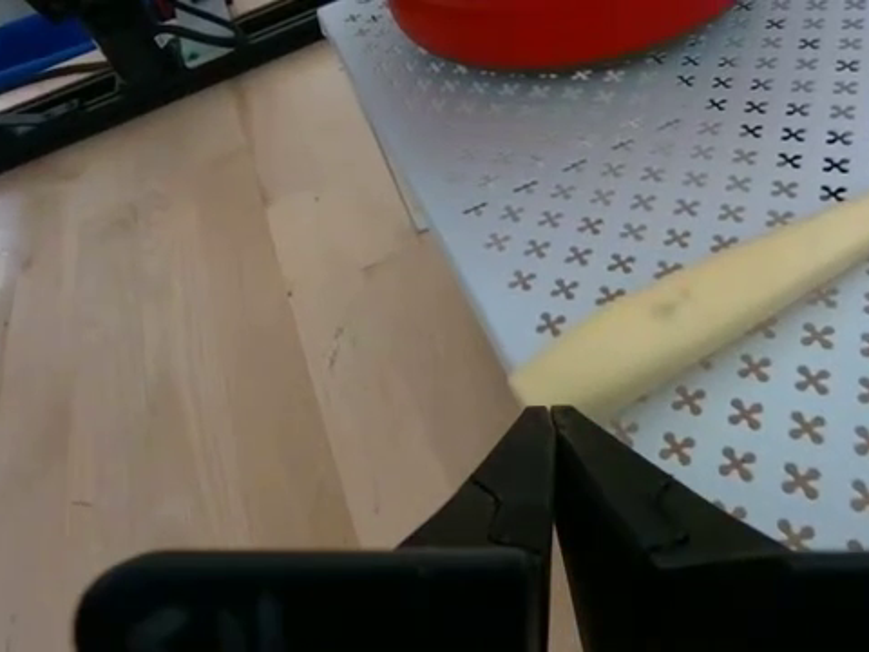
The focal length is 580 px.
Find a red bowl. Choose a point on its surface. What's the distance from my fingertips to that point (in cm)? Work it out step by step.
Where the fingertips would meet: pixel (547, 426), depth ≈ 10.9 cm
Red bowl: pixel (513, 35), depth ≈ 17.6 cm
Forward = object depth - fingertip depth = 17.6 - 10.9 = 6.7 cm
Right of the fingertips ≈ -0.4 cm
Down from the fingertips ≈ -10.7 cm
Distance = √(forward² + right² + down²) = √(6.7² + (-0.4)² + (-10.7)²) = 12.6 cm
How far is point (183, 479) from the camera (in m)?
0.294
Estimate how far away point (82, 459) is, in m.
0.314
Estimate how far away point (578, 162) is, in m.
0.169
